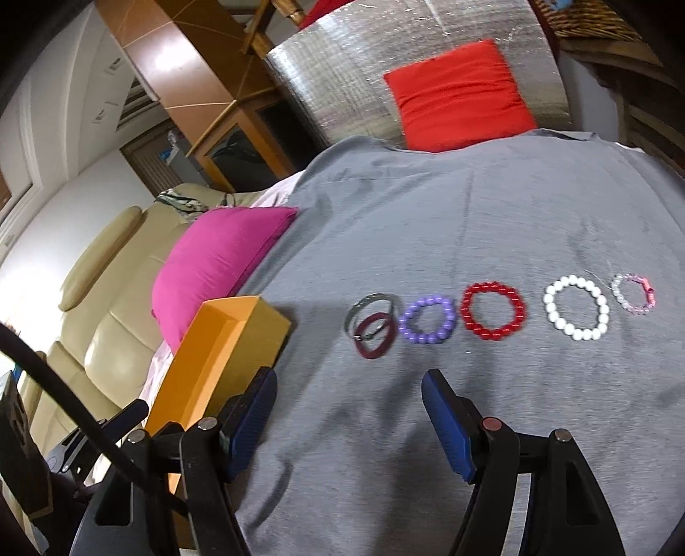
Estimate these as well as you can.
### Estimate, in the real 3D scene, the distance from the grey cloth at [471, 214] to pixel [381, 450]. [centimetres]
30.5 cm

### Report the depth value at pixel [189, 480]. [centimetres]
4.7 cm

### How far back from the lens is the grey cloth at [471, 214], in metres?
0.316 m

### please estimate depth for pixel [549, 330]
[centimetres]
16.8 cm

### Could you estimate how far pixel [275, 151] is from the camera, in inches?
33.9 in

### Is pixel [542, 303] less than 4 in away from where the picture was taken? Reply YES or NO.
NO

